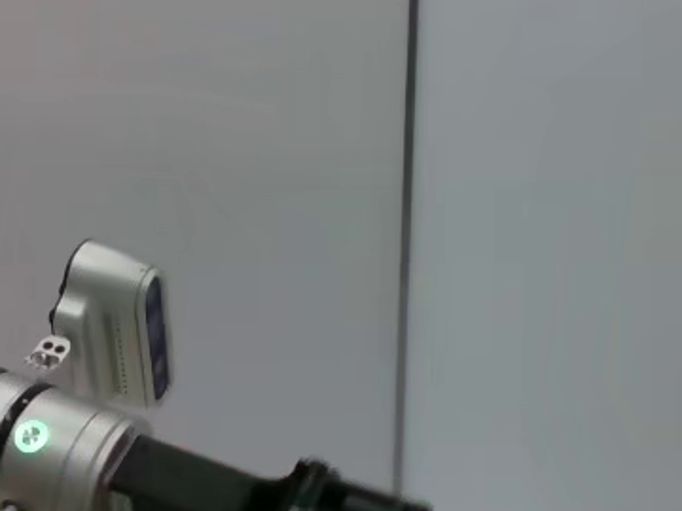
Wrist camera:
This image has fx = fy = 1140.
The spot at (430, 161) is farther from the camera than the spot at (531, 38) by 11.8 centimeters.
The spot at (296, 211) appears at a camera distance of 88.9 centimeters.
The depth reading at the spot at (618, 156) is 68.0 centimeters.
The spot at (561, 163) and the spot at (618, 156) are 5.6 centimeters apart.
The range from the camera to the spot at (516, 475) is 76.9 centimeters.
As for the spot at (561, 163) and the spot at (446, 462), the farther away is the spot at (446, 462).
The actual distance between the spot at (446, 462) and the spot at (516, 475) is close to 9.3 centimeters.
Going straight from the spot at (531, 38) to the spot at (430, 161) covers 14.9 centimeters.
